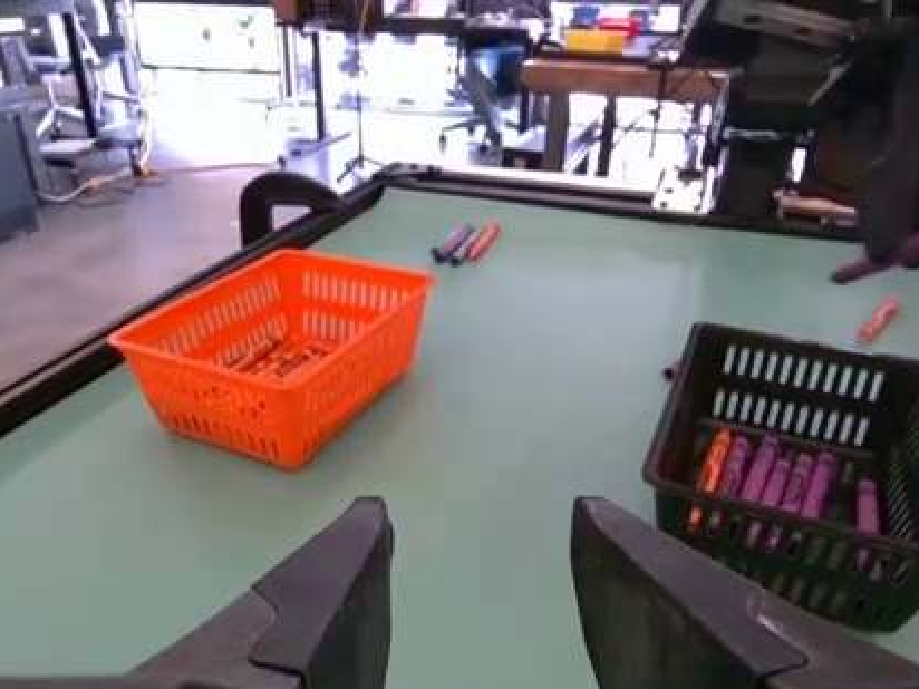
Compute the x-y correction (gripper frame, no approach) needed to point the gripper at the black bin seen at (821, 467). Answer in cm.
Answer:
Right: 19.6 cm, down: 9.8 cm.
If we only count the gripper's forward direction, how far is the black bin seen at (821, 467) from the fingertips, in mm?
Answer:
237 mm.
